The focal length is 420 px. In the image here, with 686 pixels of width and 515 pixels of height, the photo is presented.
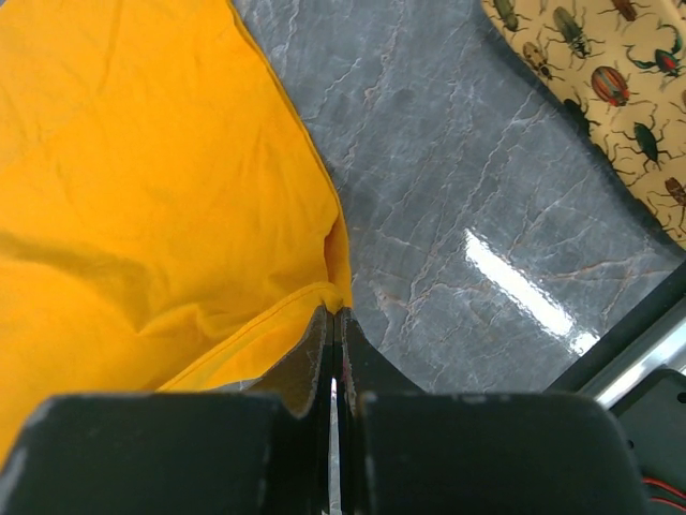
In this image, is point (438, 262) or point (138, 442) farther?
point (438, 262)

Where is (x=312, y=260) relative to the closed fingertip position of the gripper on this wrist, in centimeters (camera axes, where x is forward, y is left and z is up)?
(13.5, 1.7, 2.0)

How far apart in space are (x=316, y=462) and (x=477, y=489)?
28mm

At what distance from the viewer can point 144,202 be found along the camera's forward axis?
310 millimetres

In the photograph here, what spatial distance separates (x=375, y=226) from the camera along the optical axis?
0.27 m

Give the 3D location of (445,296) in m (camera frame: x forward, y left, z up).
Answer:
(0.265, -0.066, -0.024)

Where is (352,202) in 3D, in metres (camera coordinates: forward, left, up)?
(0.275, -0.007, 0.037)

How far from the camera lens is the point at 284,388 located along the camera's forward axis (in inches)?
3.14

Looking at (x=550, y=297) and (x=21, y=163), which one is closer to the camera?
(x=550, y=297)

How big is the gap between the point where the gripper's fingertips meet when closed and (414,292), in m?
0.13

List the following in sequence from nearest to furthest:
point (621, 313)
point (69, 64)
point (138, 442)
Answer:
point (138, 442) → point (621, 313) → point (69, 64)

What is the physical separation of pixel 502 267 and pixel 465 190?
0.172 ft

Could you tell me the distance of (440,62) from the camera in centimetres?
25.9

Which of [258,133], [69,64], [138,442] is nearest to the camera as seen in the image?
[138,442]

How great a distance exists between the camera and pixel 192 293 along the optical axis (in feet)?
1.01

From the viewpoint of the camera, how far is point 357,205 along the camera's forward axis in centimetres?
27.5

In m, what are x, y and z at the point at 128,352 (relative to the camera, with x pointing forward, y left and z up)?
(0.322, 0.165, -0.073)

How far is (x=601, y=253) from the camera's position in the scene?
244 millimetres

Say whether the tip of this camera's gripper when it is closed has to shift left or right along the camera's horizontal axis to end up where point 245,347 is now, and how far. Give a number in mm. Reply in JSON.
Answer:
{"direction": "left", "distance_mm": 65}

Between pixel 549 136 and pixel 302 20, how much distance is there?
17.5cm

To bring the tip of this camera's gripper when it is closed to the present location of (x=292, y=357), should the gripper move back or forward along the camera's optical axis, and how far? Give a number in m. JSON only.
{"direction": "back", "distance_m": 0.051}

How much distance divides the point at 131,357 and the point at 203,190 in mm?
143

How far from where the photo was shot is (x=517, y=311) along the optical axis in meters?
0.26

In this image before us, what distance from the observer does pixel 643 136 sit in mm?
217

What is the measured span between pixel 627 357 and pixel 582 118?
14.3cm

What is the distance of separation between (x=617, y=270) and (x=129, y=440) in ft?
0.90

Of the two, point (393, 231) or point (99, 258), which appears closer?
point (393, 231)
